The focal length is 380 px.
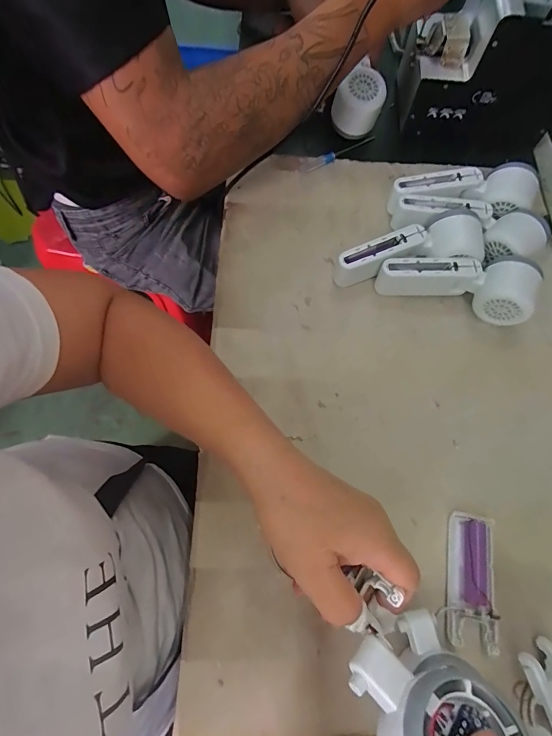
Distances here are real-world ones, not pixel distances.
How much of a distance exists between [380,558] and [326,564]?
0.033m

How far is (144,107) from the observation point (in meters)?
0.327

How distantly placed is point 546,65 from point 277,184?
312mm

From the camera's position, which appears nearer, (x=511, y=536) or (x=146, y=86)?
(x=146, y=86)

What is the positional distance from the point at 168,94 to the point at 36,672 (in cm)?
39.9

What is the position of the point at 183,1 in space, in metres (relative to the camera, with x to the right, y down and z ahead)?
(-0.135, -0.533, 0.563)

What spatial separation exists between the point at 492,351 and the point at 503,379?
0.108 feet

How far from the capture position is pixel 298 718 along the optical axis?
0.992ft

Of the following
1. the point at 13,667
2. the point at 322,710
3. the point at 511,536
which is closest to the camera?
the point at 13,667

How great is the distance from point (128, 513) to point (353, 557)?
0.801ft

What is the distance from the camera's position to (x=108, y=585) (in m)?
0.227

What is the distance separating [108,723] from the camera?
0.203 meters

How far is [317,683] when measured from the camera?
1.021 feet

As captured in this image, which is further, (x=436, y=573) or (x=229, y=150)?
(x=229, y=150)

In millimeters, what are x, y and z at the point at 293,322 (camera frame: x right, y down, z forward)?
(19, -49, 417)

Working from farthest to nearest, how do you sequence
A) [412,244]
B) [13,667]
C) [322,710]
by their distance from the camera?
1. [412,244]
2. [322,710]
3. [13,667]

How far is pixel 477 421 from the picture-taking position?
394 millimetres

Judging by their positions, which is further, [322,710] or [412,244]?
[412,244]

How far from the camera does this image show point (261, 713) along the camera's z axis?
0.998ft

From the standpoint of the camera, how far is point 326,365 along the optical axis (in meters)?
0.400

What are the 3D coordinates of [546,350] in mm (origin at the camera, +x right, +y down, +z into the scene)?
(297, -19, 421)

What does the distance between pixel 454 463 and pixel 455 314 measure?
0.546ft

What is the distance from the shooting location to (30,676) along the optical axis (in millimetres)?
184
